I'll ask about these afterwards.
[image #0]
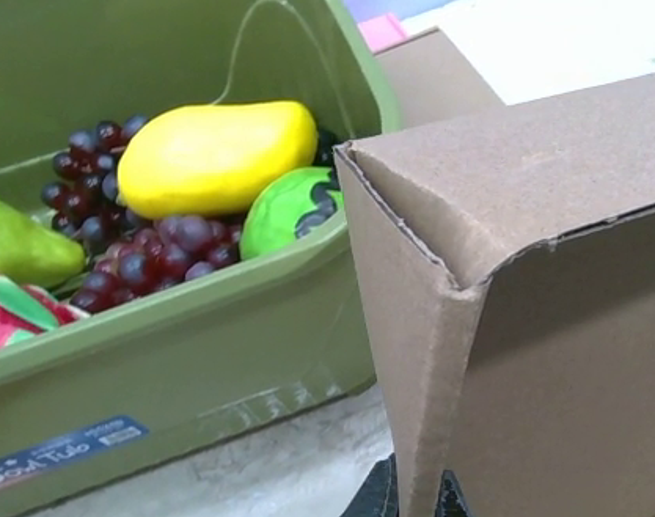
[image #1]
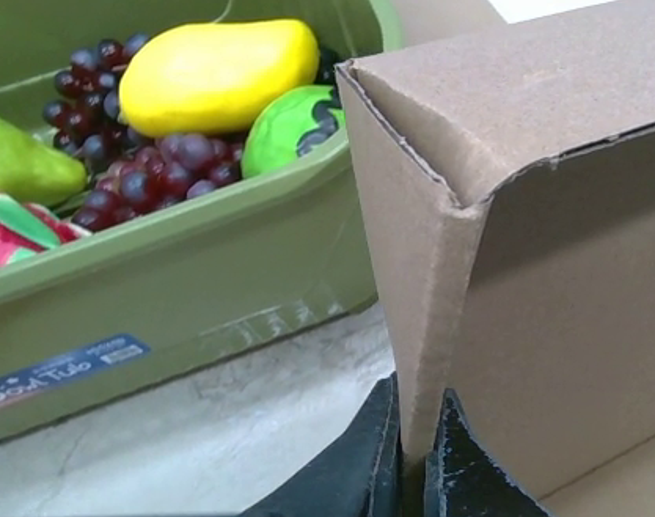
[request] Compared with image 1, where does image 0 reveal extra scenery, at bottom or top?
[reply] top
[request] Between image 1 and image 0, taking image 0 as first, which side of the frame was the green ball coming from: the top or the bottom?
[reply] the bottom
